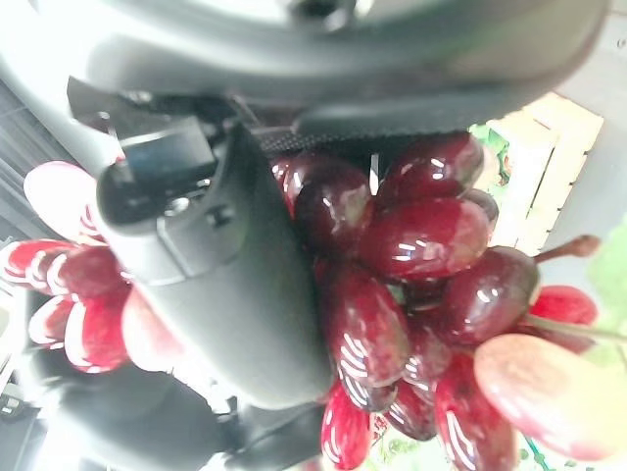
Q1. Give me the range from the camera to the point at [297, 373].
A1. approx. 7.8 cm

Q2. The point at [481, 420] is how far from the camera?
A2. approx. 7.7 cm

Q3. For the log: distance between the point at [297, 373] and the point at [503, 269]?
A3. approx. 6.2 cm

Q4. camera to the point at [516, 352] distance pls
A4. approx. 7.4 cm

